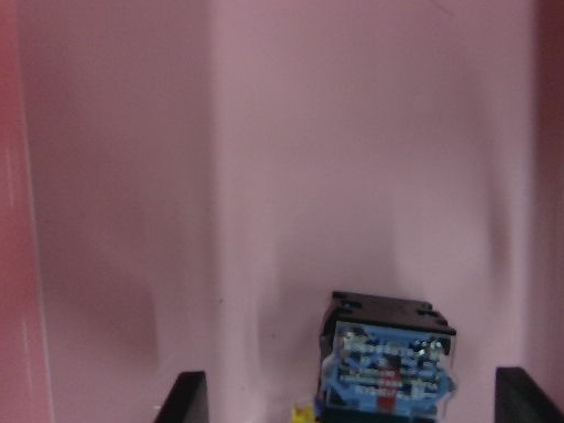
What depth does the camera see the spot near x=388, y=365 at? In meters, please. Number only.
0.138
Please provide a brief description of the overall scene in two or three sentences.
The photo shows a pale pinkish surface with reddish areas along its left and right sides. Near the bottom is a blocky object with a black body, a translucent blue face and small red and yellow details. Dark tips, apparently those of a gripper, are visible at the bottom edge.
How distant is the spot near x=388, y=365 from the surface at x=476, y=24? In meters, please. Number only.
0.103
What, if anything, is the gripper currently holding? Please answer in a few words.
Nothing at present.
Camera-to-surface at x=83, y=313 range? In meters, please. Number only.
0.171
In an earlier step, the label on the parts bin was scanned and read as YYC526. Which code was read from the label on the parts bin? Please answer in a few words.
YYC526
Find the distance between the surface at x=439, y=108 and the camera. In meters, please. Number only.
0.155
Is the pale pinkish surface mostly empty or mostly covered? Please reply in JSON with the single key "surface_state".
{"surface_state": "mostly empty"}
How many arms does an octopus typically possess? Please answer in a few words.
Eight arms.
